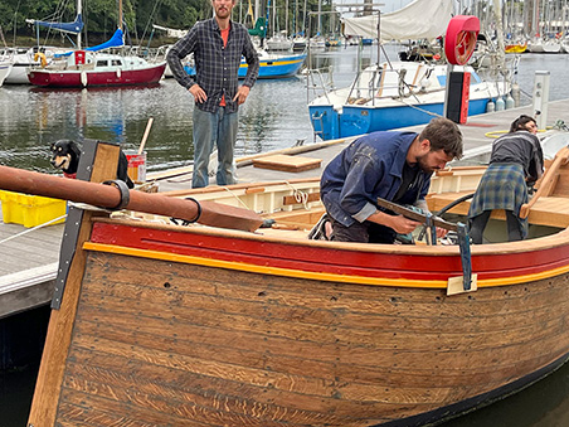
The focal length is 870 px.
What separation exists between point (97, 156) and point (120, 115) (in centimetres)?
2545

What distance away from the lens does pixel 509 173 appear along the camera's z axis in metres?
6.89

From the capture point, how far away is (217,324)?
4412 mm

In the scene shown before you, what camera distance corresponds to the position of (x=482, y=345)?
18.4 feet

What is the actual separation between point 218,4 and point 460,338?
12.4 ft

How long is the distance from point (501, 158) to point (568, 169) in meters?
2.37

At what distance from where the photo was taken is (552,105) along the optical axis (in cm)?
2590

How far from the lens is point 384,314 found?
486cm

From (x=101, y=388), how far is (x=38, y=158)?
15269 mm

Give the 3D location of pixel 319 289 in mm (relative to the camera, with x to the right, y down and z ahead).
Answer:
(175, 391, 4571)

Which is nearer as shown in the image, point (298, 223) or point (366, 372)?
point (366, 372)

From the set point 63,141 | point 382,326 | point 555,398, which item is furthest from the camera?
point 555,398

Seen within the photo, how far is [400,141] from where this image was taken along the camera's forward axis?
499cm

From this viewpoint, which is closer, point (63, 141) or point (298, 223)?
point (63, 141)

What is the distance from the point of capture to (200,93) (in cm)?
802

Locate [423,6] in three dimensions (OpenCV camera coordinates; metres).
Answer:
(3.19, -4.79, 20.57)

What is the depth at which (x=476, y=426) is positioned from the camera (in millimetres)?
6250

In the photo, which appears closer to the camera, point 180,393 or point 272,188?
point 180,393

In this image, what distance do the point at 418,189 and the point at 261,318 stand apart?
1.35 m

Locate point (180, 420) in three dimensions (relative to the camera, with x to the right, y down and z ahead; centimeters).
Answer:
(-55, 108, 457)

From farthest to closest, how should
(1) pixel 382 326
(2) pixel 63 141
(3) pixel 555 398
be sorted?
(3) pixel 555 398 → (1) pixel 382 326 → (2) pixel 63 141

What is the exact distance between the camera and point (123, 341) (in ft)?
14.1

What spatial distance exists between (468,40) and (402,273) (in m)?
5.64
